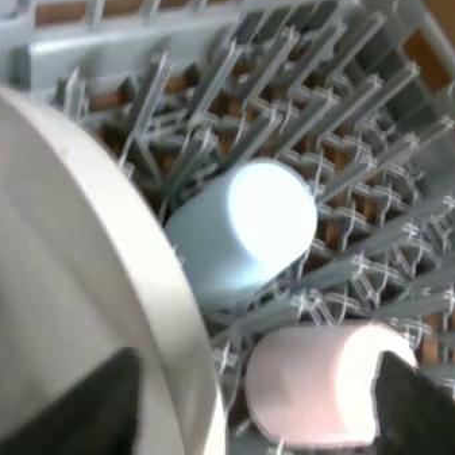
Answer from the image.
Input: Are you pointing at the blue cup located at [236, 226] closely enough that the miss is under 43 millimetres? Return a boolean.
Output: true
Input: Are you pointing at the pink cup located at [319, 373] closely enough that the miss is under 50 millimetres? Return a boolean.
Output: false
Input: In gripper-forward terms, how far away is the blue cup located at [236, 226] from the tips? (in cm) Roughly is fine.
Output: 12 centimetres
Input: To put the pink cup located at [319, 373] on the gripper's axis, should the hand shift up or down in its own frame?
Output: down
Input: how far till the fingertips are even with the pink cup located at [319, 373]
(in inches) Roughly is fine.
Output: 4 inches
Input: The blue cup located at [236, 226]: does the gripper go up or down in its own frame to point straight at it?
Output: down
